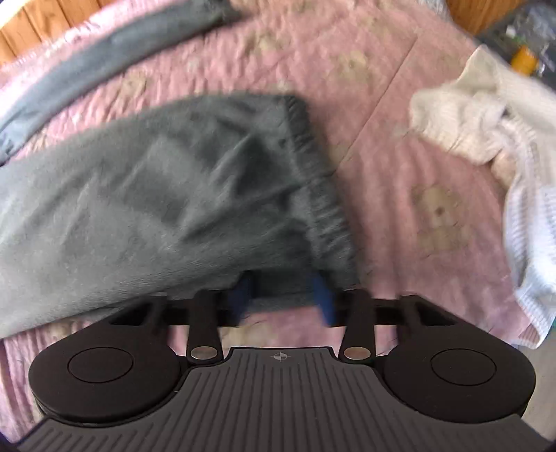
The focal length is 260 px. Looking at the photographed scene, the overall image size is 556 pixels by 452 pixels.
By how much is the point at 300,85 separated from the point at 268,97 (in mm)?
37

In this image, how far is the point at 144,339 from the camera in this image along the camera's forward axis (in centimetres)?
5.8

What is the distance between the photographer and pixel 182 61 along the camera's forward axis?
242 millimetres

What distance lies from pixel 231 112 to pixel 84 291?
188mm

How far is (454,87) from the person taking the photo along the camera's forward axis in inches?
8.17

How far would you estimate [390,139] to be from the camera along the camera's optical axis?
0.631ft

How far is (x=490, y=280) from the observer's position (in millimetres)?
148

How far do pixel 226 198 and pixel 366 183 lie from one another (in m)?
0.098

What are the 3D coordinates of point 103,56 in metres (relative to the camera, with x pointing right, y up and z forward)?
(-0.299, 0.278, 0.282)

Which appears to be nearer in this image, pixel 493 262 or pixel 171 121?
pixel 493 262

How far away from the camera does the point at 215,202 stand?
16.9cm

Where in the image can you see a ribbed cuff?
(313,174)

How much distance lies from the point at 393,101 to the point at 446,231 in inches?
5.11

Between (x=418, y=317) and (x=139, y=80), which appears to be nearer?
(x=418, y=317)

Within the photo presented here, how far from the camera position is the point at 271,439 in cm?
3.4

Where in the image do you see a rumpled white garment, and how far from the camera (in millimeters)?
(487, 122), 158 millimeters

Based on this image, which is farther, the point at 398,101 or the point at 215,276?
the point at 398,101

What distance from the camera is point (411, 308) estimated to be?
0.252ft

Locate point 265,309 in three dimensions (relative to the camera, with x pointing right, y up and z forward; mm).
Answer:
(-11, -52, 150)
